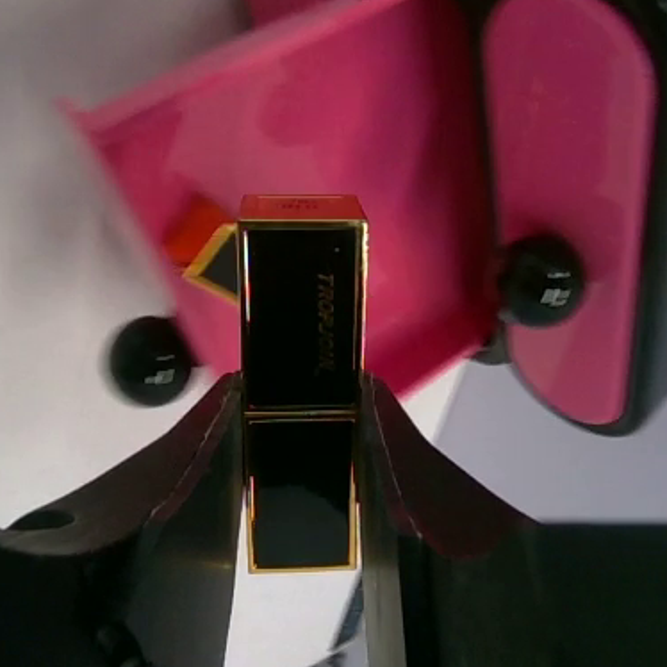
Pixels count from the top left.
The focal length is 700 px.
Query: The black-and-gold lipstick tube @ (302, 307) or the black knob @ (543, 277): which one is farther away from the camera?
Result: The black knob
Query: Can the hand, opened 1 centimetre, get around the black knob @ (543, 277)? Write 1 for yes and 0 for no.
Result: 0
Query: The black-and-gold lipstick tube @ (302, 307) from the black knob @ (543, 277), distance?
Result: 110 millimetres
